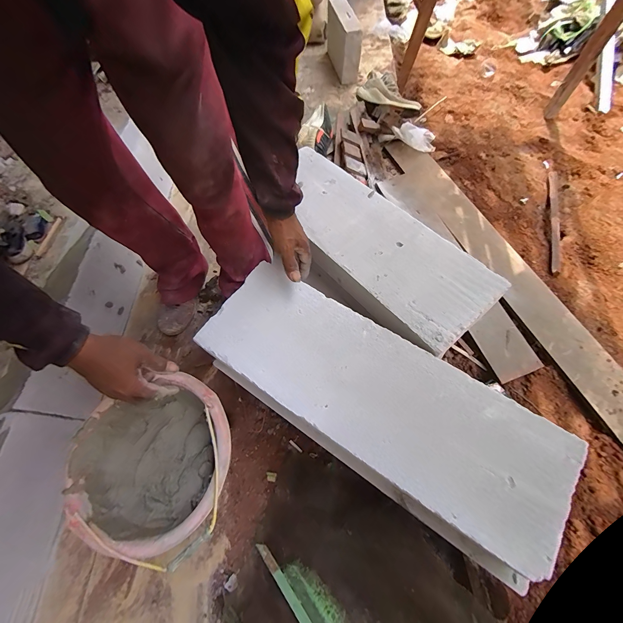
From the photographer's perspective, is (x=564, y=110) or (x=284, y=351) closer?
(x=284, y=351)

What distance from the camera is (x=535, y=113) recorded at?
4.202 feet

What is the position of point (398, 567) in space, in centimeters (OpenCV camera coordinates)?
(14.7, 43.3, 49.4)

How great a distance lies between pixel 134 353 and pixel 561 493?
0.614m

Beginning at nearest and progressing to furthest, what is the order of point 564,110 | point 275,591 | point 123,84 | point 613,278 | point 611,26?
point 123,84 < point 275,591 < point 613,278 < point 611,26 < point 564,110

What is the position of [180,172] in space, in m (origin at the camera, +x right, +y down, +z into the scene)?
(-0.206, -0.218, 0.459)

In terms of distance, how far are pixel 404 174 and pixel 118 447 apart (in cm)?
118.4

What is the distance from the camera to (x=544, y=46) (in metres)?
1.434

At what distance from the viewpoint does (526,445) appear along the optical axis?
1.402 feet

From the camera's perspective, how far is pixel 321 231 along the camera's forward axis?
0.633 metres

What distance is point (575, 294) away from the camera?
0.844 meters

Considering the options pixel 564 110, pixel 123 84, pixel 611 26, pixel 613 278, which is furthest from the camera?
pixel 564 110

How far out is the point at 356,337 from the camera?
0.505m

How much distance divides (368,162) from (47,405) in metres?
1.166

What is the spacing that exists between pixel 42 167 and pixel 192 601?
2.700 feet

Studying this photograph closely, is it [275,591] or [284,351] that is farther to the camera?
[275,591]

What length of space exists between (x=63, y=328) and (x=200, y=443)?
1.221ft

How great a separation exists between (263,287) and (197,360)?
37.2cm

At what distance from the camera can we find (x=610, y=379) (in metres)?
0.714

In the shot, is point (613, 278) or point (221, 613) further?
point (613, 278)

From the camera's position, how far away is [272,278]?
1.834ft

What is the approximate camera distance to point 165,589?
59.5 centimetres

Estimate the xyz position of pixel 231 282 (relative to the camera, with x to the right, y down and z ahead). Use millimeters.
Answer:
(-212, -77, 775)
